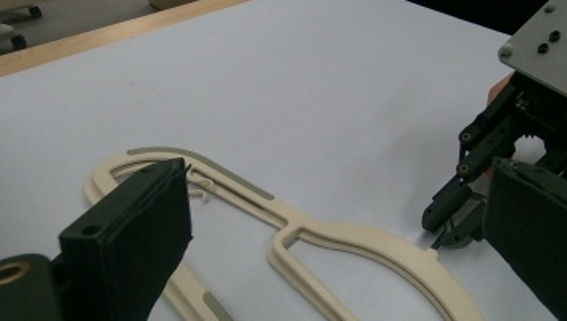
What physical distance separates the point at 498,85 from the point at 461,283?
0.140m

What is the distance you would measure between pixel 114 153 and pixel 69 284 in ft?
0.816

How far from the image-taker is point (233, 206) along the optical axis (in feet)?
0.836

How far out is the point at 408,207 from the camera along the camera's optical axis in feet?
0.840

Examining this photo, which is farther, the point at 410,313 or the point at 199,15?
the point at 199,15

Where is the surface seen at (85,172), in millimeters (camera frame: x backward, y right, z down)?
(-274, -151, 9)

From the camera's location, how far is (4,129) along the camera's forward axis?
30.8 cm

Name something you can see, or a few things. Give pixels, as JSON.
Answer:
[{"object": "hanger", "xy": [346, 239]}]

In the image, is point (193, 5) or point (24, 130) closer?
point (24, 130)

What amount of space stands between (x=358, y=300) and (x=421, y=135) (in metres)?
0.173

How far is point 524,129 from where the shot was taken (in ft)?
0.701

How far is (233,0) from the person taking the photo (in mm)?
579

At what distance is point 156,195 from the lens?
8.0 cm

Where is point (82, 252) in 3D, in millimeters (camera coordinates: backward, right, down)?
(-63, -35, 16)

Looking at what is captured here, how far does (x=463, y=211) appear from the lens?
0.253 m

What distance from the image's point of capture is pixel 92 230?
2.61 inches

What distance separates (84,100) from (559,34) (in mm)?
372

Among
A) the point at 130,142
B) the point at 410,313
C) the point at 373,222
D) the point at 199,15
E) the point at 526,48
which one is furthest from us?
the point at 199,15
